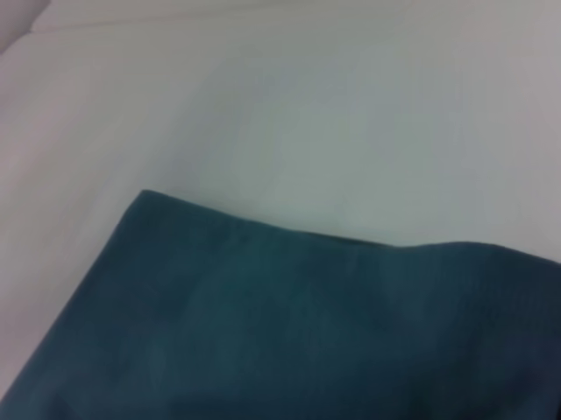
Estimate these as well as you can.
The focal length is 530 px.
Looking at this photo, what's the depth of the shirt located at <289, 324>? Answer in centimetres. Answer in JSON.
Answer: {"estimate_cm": 23.8}
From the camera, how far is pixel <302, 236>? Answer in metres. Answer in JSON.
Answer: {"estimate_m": 0.270}
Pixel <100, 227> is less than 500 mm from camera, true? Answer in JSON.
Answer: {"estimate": true}
